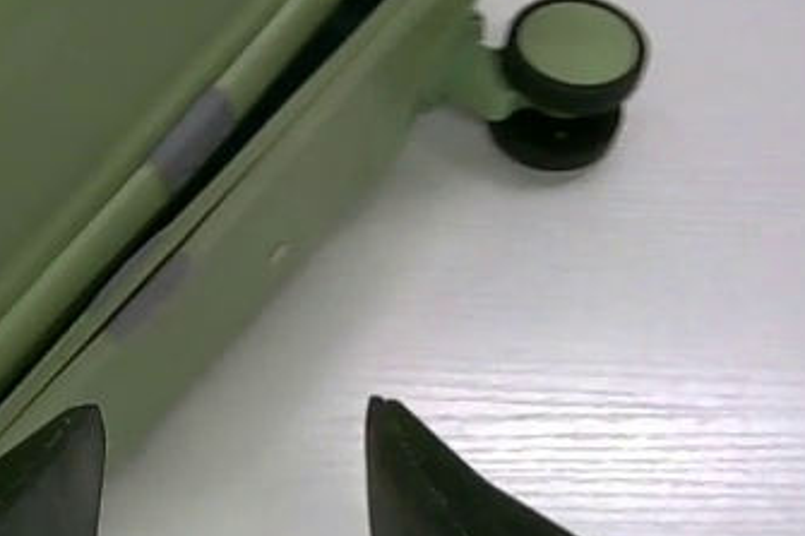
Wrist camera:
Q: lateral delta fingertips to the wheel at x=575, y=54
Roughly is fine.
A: right: 13 centimetres
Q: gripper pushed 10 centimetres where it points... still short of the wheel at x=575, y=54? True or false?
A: true
